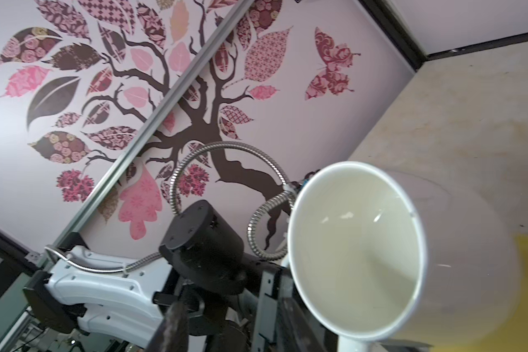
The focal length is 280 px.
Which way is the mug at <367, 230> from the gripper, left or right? Right.
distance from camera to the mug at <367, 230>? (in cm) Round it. About 18 centimeters.
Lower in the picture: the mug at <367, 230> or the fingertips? The fingertips.
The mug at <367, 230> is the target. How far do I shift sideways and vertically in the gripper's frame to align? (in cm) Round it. 9 centimeters right, then 3 centimeters down.
